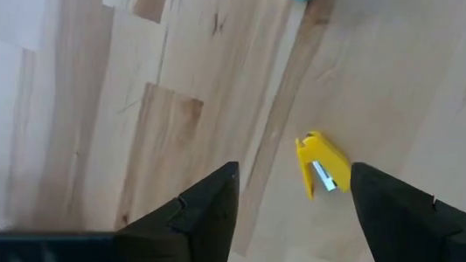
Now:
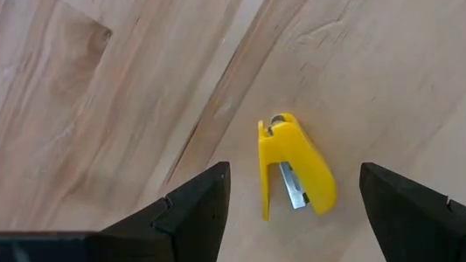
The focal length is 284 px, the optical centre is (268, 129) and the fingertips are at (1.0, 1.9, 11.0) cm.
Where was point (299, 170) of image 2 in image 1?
[326, 165]
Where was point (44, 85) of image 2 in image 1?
[171, 140]
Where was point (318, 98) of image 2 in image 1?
[333, 116]
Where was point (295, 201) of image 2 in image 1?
[327, 185]
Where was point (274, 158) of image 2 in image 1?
[308, 160]
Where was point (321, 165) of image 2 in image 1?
[339, 161]
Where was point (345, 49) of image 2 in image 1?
[343, 83]
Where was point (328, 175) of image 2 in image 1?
[346, 167]
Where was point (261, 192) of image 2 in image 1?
[305, 182]
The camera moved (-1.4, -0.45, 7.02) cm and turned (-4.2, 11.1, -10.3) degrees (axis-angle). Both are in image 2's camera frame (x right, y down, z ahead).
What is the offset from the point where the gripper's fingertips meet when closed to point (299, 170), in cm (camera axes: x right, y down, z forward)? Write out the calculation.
Same point in image 1: (326, 165)
Lens distortion: small
Corrected for the turn = (326, 165) rotated by (4.2, -11.1, 10.3) degrees = (265, 148)
Disparity in x = 265 - 299 = -34 px
Pixels from centre = 265 - 268 = -3 px
Depth = (focal length * move right - pixels from centre * move ahead) / disparity = (284 * (-1.4) - (-3) * 7.02) / (-34) = (-397.6 - (-21.06)) / (-34) = -376.54 / (-34) = 11.1 cm
Right of the camera = (x - centre x) * depth / focal length = (299 - 268) * 11.1 / 284 = 1.2 cm
Down from the camera = (y - centre y) * depth / focal length = (170 - 129) * 11.1 / 284 = 1.6 cm
Offset = (right, down, depth) - fingertips = (1.2, 1.6, 11.1) - (1.0, 1.9, 11.0) = (0.2, -0.3, 0.1) cm
Is that point where the fingertips would close? yes
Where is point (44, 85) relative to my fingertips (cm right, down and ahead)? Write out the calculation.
Same point in image 1: (171, 140)
Lens distortion: small
Corrected for the turn = (171, 140) rotated by (4.2, -11.1, 10.3) degrees = (106, 95)
Disparity in x = 106 - 44 = 62 px
Pixels from centre = 106 - 268 = -162 px
Depth = (focal length * move right - pixels from centre * move ahead) / disparity = (284 * (-1.4) - (-162) * 7.02) / 62 = (-397.6 - (-1137.24)) / 62 = 739.64 / 62 = 11.9 cm
Right of the camera = (x - centre x) * depth / focal length = (44 - 268) * 11.9 / 284 = -9.4 cm
Down from the camera = (y - centre y) * depth / focal length = (85 - 129) * 11.9 / 284 = -1.8 cm
Offset = (right, down, depth) - fingertips = (-9.4, -1.8, 11.9) - (1.0, 1.9, 11.0) = (-10.4, -3.7, 0.9) cm
Is that point where the fingertips would close? no
